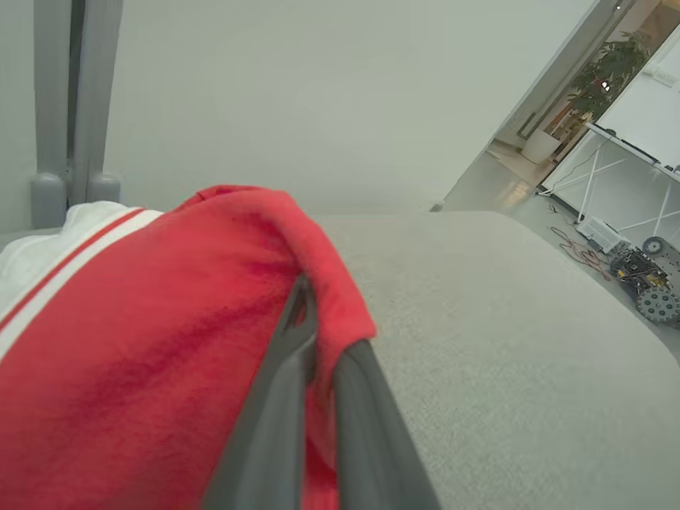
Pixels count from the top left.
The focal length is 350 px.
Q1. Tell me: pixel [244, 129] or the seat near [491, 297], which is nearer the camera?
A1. The seat near [491, 297]

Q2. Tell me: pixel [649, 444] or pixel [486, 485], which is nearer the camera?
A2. Pixel [486, 485]

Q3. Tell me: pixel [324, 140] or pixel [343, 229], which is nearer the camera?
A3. Pixel [343, 229]

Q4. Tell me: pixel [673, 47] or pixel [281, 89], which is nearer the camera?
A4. Pixel [281, 89]

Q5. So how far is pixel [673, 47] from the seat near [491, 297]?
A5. Roughly 3.744 m

